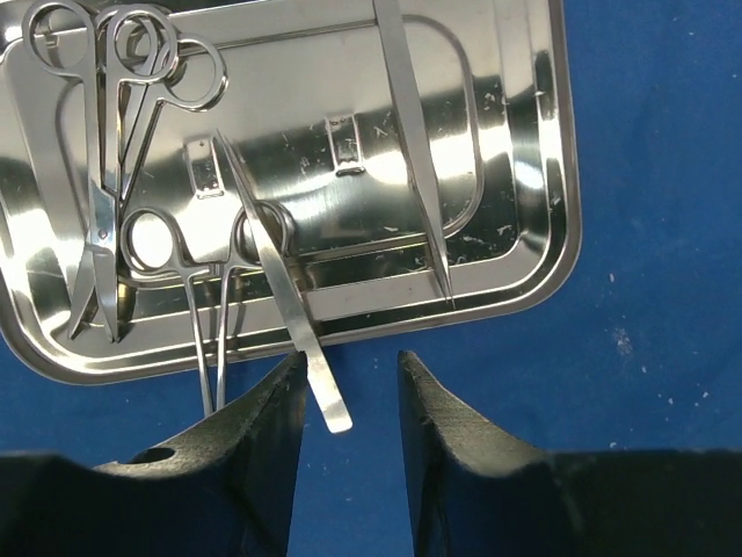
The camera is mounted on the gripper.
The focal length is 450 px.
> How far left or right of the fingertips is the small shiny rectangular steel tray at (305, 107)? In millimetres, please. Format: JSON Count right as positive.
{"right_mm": -21}
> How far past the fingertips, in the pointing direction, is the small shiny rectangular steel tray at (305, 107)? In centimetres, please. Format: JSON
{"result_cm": 9.6}
